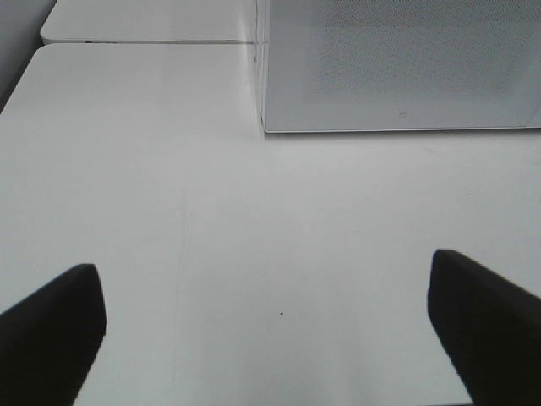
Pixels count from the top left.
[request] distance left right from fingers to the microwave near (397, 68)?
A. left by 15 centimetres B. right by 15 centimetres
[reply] B
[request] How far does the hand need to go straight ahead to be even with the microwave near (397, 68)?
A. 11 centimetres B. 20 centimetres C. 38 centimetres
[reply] C
